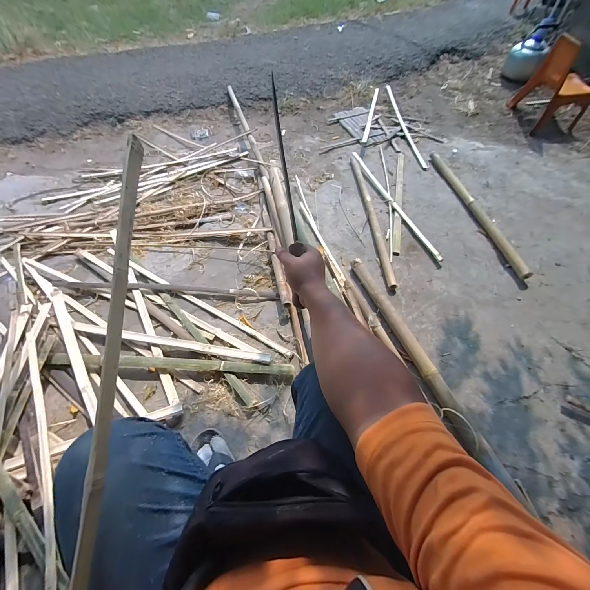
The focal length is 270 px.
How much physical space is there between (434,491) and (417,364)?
719 mm

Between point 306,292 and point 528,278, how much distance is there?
120.3 cm

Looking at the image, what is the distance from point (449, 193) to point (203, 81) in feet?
6.70

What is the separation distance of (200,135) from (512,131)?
227.7 centimetres

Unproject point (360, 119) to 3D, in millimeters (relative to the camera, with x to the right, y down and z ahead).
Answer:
(471, -1270, 1970)

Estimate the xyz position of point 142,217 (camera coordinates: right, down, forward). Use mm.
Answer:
(-734, -376, 1318)

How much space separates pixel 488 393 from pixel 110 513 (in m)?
1.03

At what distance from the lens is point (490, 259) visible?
119.8 cm

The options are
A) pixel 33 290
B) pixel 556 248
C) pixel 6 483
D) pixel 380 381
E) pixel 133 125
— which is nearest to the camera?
pixel 380 381

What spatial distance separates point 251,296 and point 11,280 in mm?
986

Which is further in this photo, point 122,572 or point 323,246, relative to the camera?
point 323,246

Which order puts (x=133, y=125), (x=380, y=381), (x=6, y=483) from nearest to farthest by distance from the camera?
(x=380, y=381), (x=6, y=483), (x=133, y=125)

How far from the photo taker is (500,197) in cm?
146.8

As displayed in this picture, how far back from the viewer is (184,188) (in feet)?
4.81

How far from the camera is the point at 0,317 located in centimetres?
102.0

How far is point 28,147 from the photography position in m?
1.76

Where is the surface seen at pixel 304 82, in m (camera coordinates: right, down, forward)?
(0.080, -1.763, 2.266)

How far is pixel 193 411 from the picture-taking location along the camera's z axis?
0.83 m

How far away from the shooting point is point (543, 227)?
1360 mm

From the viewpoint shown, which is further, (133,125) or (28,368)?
(133,125)

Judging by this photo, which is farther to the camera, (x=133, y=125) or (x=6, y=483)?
(x=133, y=125)

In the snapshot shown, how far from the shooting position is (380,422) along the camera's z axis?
1.008ft

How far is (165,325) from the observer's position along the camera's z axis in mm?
986
